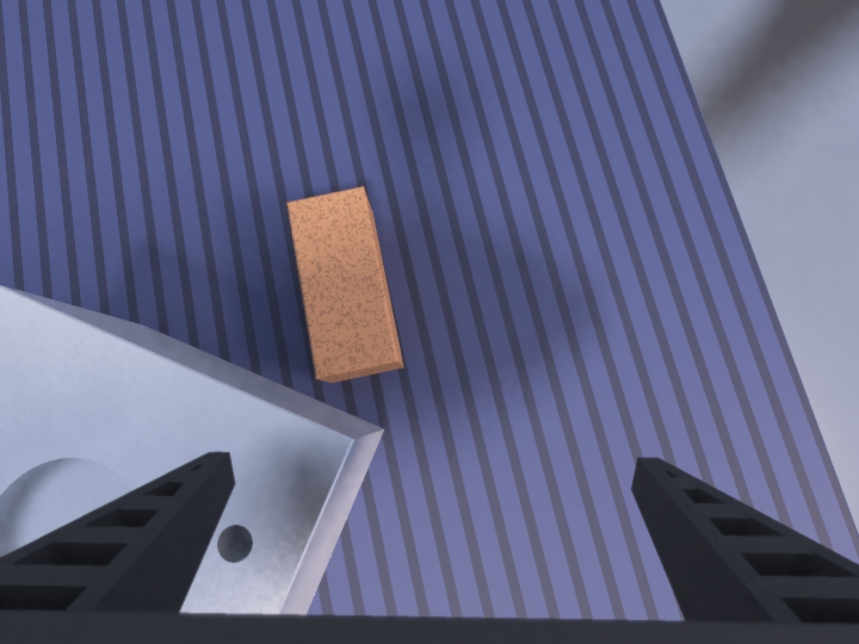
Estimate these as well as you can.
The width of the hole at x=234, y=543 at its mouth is 0.009 m.
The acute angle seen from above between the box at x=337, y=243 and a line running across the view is 78°.
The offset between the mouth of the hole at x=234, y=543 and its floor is 0.012 m.
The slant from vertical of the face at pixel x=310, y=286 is 90°.
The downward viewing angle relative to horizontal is 80°.
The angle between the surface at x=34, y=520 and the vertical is 90°.
